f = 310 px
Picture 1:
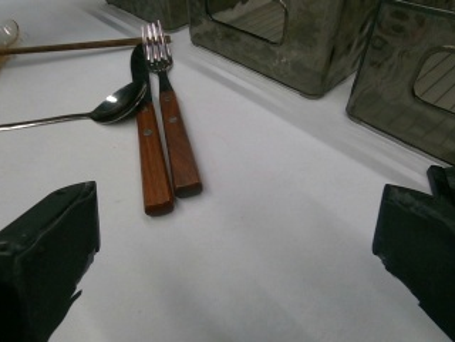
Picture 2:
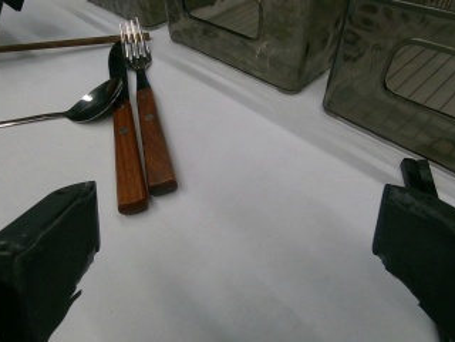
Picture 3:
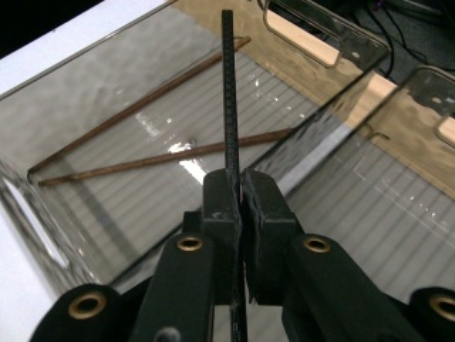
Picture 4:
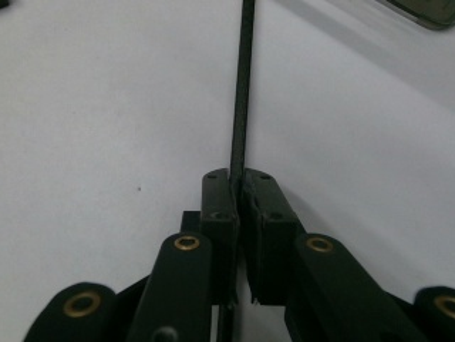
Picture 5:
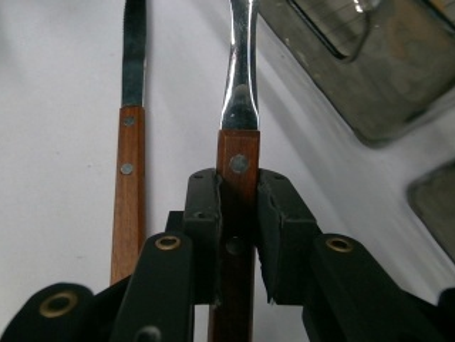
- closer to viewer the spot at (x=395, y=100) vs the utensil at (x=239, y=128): the utensil at (x=239, y=128)
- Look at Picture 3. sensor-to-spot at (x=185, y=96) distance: 29.7 centimetres
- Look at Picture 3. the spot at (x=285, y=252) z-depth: 7.2 centimetres
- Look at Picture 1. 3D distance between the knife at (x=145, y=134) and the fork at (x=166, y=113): 2.4 centimetres
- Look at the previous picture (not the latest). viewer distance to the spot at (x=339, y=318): 5.0 centimetres
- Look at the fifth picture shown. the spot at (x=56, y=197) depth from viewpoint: 16.2 centimetres
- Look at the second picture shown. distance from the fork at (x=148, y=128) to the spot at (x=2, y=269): 15.3 centimetres
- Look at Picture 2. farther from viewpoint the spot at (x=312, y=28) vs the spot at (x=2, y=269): the spot at (x=312, y=28)
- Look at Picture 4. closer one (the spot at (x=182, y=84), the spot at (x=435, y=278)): the spot at (x=435, y=278)
